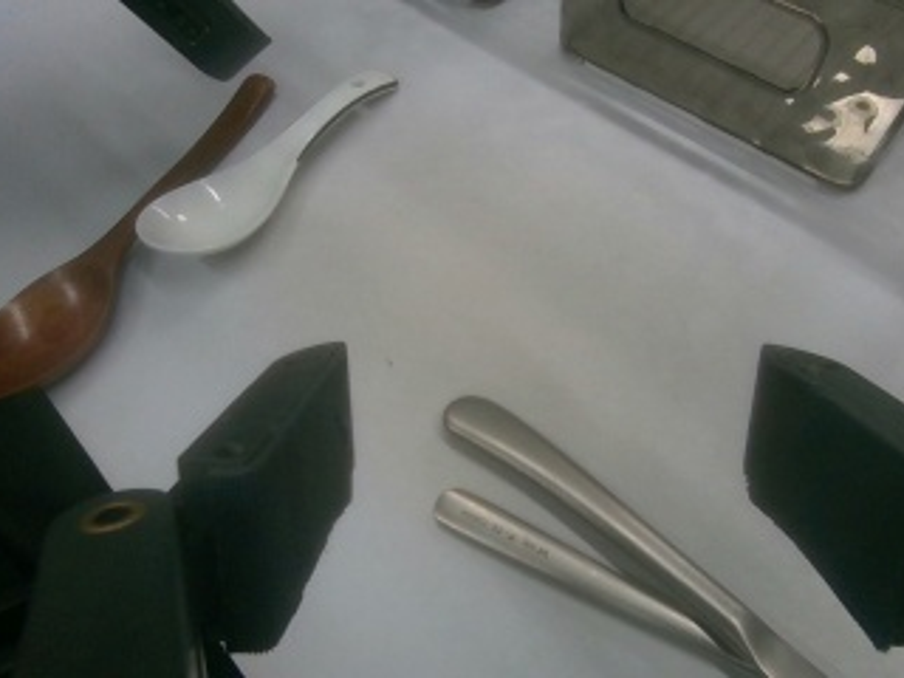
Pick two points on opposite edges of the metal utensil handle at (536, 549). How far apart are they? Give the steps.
Physical size ≈ 8.6 cm
Edges: (438, 500), (708, 636)
Size in the image = √((708 − 438)² + (636 − 500)²) = 302 px
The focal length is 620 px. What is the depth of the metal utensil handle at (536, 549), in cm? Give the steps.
Depth = focal length × physical size / size in the image = 620 × 8.6 / 302 = 17.7 cm
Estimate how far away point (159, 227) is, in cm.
23.2
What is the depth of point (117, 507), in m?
0.065
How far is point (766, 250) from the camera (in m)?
0.234
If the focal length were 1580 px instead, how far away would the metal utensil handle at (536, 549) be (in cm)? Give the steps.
Depth = focal length × physical size / size in the image = 1580 × 8.6 / 302 = 45.0 cm
